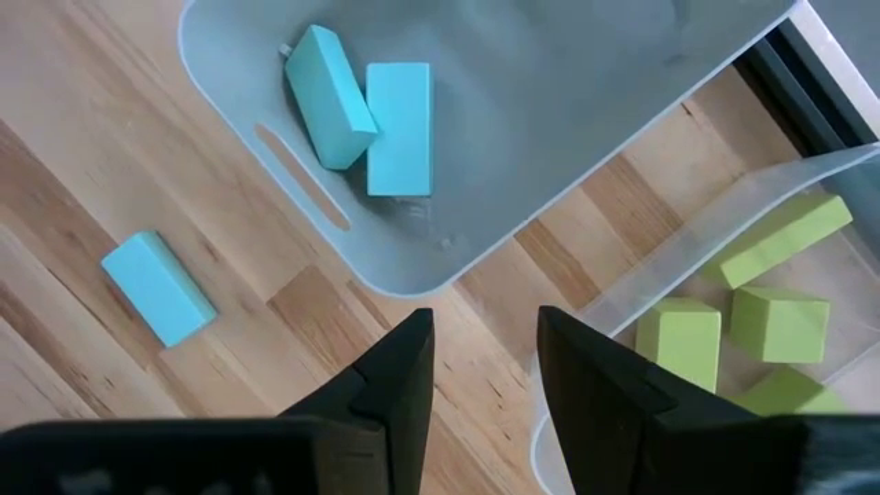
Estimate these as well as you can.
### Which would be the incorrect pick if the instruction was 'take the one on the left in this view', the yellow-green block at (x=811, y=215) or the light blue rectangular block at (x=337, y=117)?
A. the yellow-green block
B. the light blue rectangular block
A

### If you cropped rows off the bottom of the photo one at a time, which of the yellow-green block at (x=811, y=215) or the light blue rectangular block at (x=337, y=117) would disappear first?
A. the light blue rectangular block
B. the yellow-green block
B

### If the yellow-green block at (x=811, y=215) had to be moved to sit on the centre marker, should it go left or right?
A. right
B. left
B

